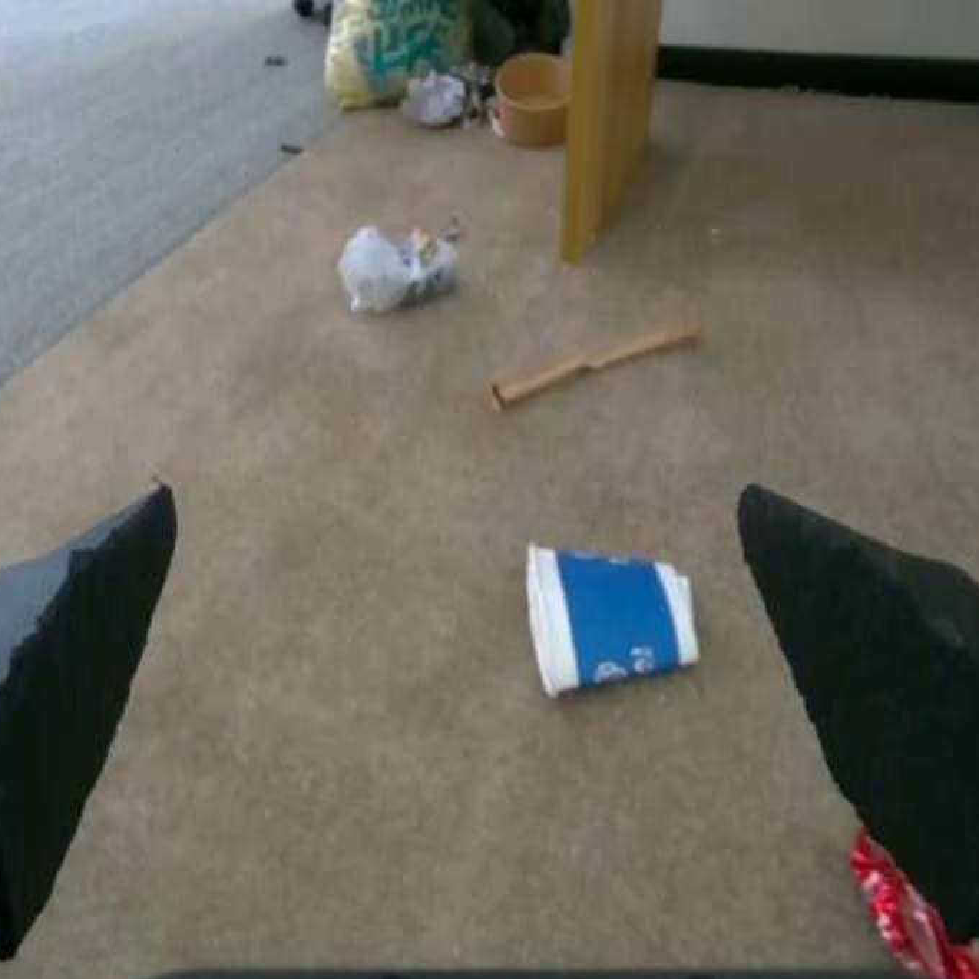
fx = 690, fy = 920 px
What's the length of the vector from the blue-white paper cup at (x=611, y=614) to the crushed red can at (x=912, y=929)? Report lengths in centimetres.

21.7

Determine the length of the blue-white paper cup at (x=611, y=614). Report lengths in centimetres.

12.0

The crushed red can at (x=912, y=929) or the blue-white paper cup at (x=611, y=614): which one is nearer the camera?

crushed red can

